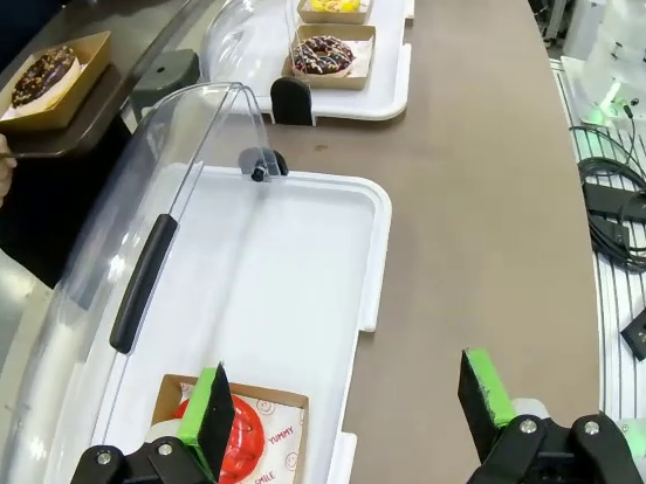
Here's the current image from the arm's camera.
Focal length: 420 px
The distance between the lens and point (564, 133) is 539 millimetres.
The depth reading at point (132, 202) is 308 millimetres.
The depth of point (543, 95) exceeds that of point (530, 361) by 194 millimetres.
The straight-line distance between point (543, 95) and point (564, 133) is 86 millimetres.
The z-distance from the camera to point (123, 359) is 235 millimetres.
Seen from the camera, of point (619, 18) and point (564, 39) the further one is point (564, 39).
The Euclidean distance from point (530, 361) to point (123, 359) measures 373 millimetres.
